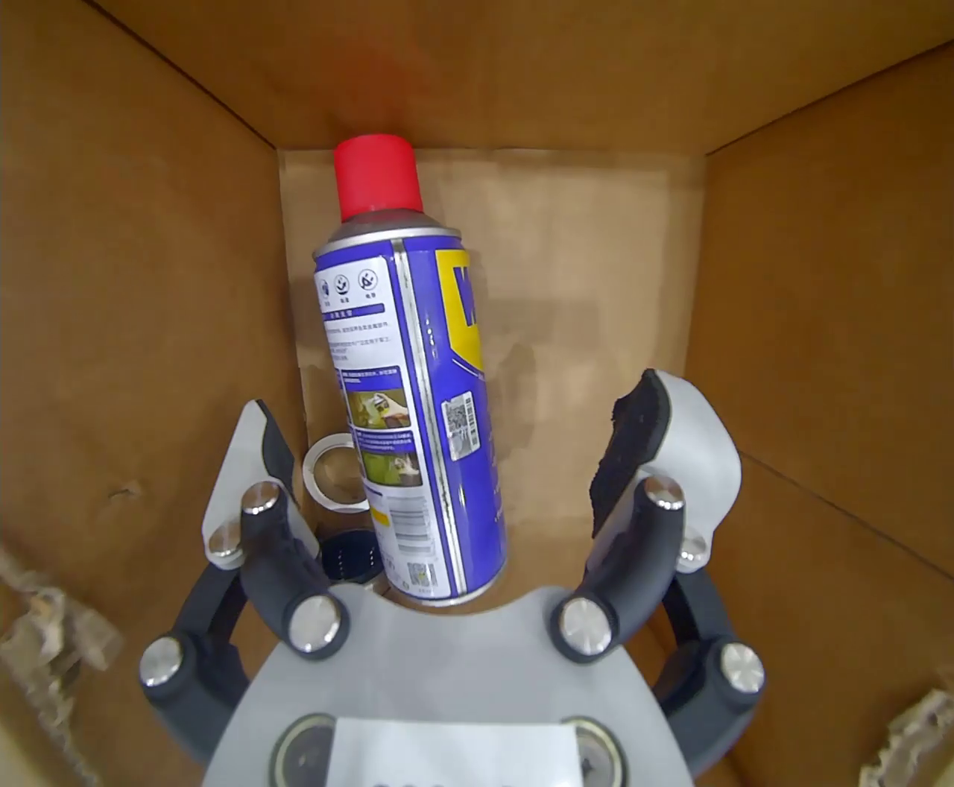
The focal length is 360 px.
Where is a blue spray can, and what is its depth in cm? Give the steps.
Position in the image: (417, 373)
Endpoints: (366, 136), (455, 603)
Size in the image = sqrt((455 - 366)^2 + (603 - 136)^2) = 475 px
Physical size ≈ 19.4 cm
Depth = focal length * physical size / size in the image = 360 * 19.4 / 475 = 14.7 cm
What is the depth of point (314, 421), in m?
0.20
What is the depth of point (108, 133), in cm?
8.1
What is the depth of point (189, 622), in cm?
7.0
